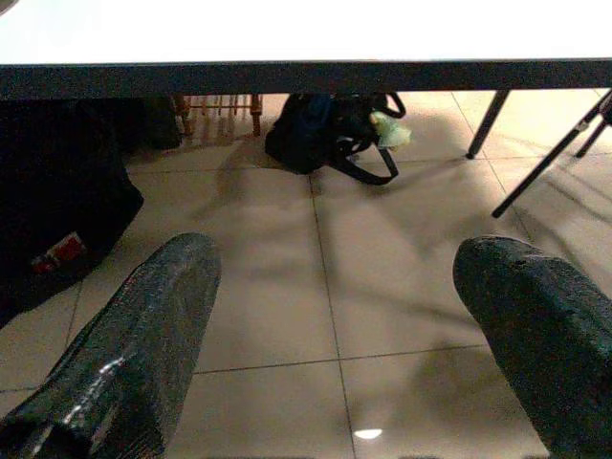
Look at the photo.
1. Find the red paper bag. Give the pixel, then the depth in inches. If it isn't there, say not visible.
not visible
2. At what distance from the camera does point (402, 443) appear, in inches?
29.1 inches
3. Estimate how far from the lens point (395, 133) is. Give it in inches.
40.1 inches
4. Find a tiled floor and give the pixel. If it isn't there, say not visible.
(287, 288)
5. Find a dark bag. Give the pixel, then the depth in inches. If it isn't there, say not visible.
(330, 134), 40.6 inches
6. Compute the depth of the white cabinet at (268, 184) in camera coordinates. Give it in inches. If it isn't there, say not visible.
not visible
